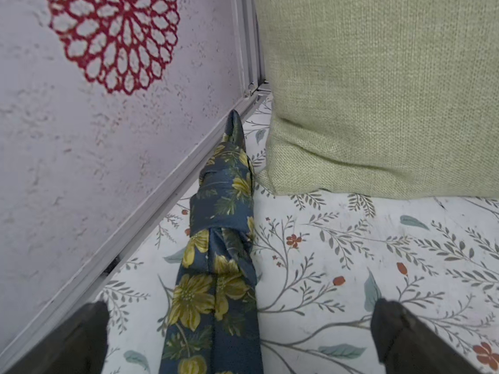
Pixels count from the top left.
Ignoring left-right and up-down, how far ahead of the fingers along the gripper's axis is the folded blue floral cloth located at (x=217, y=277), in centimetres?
10.0
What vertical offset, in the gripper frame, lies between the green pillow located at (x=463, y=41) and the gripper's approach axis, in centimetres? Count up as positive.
6.5
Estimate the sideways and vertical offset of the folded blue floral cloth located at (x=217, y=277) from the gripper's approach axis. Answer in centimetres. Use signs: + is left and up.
(2.4, -9.7)
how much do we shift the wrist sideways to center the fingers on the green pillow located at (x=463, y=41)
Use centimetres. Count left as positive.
-12.7
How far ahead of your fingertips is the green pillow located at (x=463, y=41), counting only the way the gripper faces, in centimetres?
11.9
